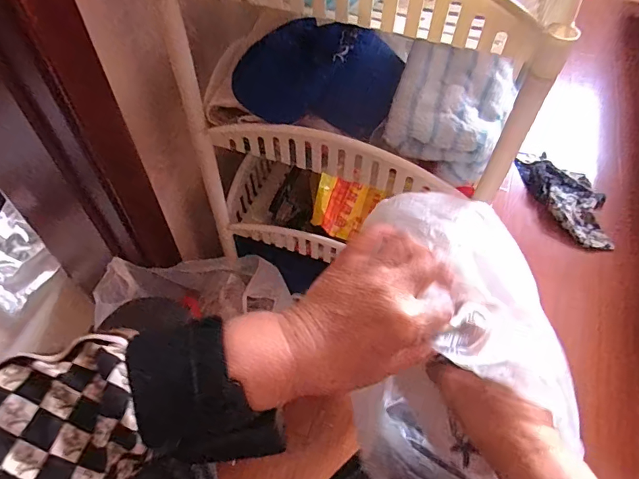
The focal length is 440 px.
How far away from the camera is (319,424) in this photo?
86.8 centimetres

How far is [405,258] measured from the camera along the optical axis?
30.4 centimetres

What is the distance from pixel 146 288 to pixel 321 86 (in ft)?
1.376

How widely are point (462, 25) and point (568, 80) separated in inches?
60.89

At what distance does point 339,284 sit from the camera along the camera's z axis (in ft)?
0.977

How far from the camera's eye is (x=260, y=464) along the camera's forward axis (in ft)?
2.717

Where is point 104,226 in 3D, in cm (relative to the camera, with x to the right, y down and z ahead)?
(-30.6, -1.9, 62.8)

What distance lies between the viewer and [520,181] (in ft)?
4.093

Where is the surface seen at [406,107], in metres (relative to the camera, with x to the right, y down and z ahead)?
(0.099, -0.150, 0.502)

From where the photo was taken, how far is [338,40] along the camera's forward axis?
534 mm

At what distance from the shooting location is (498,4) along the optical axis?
0.352m

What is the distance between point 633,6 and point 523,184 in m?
1.280

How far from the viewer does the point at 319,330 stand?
0.278 meters

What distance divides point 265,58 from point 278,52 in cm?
1.8

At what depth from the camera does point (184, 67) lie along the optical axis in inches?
19.38

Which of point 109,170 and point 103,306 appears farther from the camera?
point 103,306

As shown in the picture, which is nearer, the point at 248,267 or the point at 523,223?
the point at 248,267

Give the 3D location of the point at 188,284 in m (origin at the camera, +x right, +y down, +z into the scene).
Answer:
(-0.223, 0.077, 0.755)

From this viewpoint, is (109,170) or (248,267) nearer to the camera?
(109,170)

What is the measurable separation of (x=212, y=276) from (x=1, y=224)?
69.2 cm

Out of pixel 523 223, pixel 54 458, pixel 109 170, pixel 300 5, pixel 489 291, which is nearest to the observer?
pixel 54 458

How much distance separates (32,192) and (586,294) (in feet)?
4.497

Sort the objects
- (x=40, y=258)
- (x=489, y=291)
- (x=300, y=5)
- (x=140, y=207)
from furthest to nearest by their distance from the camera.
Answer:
(x=40, y=258) > (x=140, y=207) > (x=300, y=5) > (x=489, y=291)
